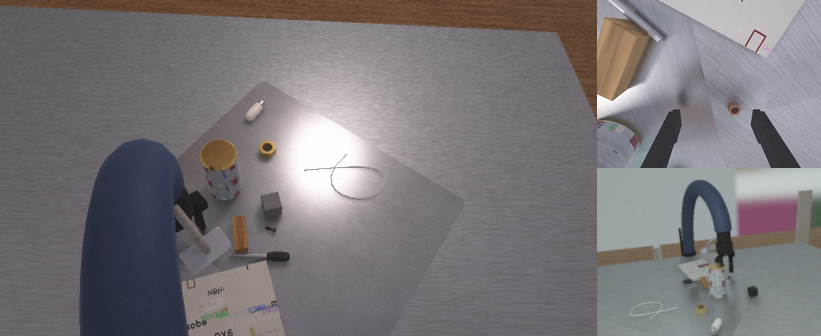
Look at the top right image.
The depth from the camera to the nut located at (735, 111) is 6 in.
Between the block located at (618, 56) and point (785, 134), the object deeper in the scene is point (785, 134).
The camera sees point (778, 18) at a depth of 4 in.
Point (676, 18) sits 4 in from the camera.
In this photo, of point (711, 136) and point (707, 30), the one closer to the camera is point (707, 30).
